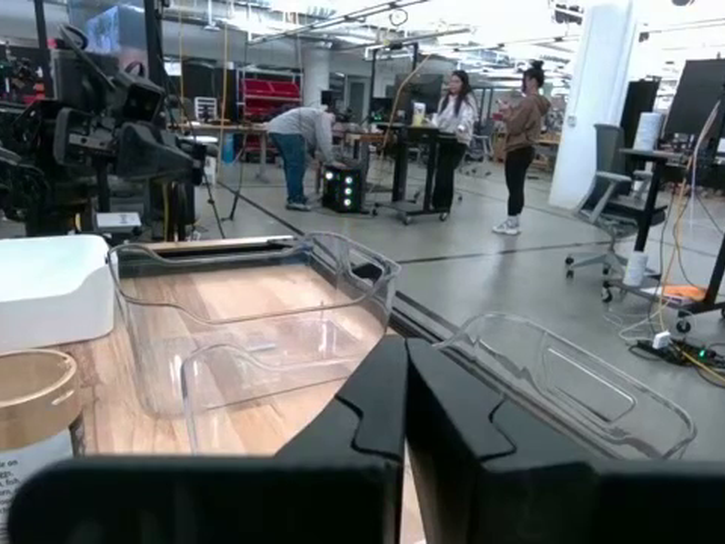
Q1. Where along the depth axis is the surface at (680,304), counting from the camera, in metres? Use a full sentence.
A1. The camera sees the surface at (680,304) at a depth of 3.32 meters.

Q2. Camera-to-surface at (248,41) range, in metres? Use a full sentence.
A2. The estimated depth of the surface at (248,41) from the camera is 5.00 meters.

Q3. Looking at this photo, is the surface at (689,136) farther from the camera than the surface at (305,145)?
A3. no

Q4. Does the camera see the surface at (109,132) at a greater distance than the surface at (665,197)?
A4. no

